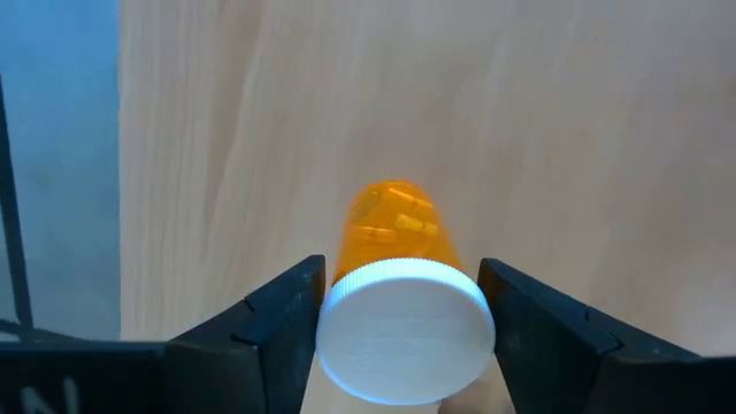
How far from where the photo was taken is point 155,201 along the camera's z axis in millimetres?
202

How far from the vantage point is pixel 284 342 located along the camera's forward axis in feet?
0.230

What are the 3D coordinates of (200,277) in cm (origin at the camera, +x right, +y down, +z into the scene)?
(-9.8, 3.8, 21.3)

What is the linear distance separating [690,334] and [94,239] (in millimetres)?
1643

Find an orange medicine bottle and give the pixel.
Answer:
[395,225]

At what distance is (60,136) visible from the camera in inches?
48.81

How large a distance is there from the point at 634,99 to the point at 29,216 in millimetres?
1804

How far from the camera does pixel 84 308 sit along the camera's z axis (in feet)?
4.742

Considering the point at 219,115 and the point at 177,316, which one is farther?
the point at 177,316

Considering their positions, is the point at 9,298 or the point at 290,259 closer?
the point at 290,259

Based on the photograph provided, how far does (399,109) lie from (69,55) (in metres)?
1.437

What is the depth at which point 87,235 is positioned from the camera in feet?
4.399

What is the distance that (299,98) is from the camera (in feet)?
0.589

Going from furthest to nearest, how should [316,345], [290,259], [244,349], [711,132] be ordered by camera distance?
[711,132] > [290,259] > [316,345] > [244,349]

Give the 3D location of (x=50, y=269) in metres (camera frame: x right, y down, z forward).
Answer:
(-1.230, 0.226, 1.409)

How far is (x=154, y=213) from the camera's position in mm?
204

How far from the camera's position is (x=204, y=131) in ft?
0.620

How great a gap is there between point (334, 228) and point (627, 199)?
26.6 cm
